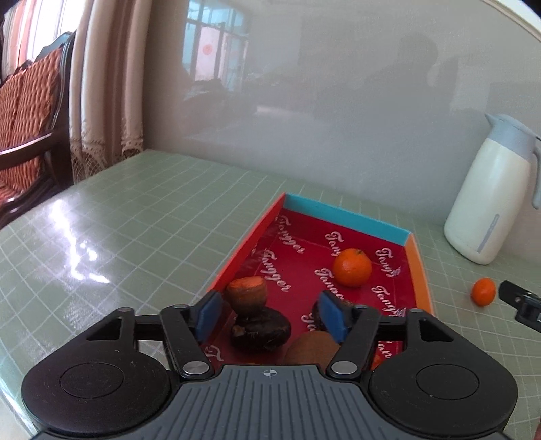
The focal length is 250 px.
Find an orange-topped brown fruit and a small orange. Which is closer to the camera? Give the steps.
Orange-topped brown fruit: pixel (247, 295), depth ≈ 17.3 cm
Small orange: pixel (483, 291), depth ≈ 24.0 cm
Comparison: 17.3 < 24.0
Closer: orange-topped brown fruit
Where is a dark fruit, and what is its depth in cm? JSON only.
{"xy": [262, 327], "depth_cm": 16.5}
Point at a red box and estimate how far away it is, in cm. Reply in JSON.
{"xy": [418, 271], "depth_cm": 21.5}
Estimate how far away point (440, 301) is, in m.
0.255
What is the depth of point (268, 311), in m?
0.181
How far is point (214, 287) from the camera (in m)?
0.159
